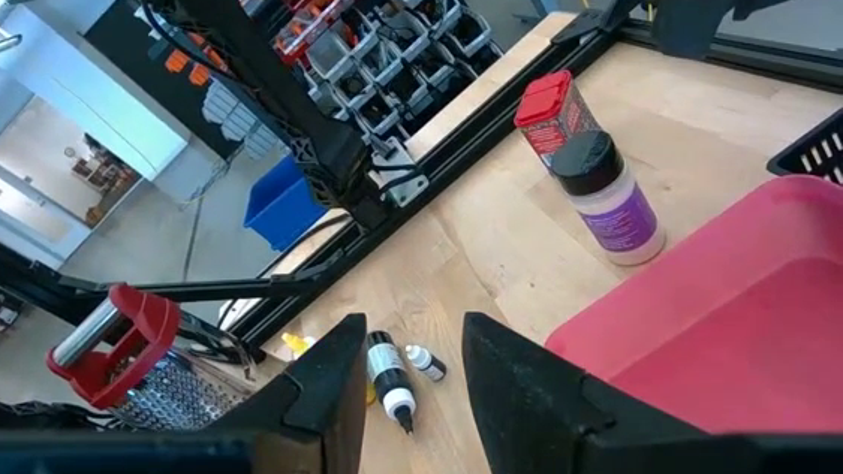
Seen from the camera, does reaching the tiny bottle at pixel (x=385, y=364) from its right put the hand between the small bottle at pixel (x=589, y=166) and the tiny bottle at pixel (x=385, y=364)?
yes
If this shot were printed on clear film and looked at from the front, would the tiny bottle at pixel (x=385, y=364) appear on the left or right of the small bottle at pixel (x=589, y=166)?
left
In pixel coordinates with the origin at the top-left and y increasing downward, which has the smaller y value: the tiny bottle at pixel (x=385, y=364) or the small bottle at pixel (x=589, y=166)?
the small bottle
